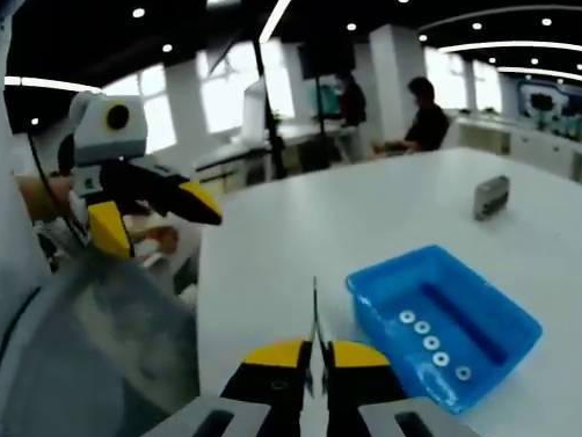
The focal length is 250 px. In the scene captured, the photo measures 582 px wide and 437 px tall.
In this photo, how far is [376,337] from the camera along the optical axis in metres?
0.194

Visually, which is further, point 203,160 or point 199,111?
point 199,111

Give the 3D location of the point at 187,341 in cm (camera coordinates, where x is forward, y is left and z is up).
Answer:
(25.5, 13.0, -14.8)

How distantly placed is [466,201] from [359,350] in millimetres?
517

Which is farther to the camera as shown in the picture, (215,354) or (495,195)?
(495,195)

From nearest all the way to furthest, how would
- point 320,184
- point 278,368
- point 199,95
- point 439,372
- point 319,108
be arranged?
point 278,368
point 439,372
point 320,184
point 319,108
point 199,95

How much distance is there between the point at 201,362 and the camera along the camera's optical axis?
219mm

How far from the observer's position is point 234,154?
2.611ft

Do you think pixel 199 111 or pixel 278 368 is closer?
pixel 278 368

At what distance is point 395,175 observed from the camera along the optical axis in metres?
0.669

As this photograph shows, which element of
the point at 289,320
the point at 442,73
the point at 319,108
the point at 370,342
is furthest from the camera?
the point at 442,73

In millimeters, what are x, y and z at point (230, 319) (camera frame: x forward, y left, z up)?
(276, 76, -122)

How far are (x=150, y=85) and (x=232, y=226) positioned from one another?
168.41 inches

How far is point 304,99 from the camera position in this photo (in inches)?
156.61

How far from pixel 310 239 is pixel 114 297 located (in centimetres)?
31.4

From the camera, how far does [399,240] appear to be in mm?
367

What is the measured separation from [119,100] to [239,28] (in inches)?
23.10

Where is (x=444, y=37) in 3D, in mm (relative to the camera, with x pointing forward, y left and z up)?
(3211, -2974, 3710)

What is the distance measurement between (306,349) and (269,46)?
456.3 cm

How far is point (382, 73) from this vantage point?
3434 millimetres

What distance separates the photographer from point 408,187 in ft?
1.859

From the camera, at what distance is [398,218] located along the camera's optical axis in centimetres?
43.3

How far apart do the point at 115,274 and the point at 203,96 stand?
418.2 cm
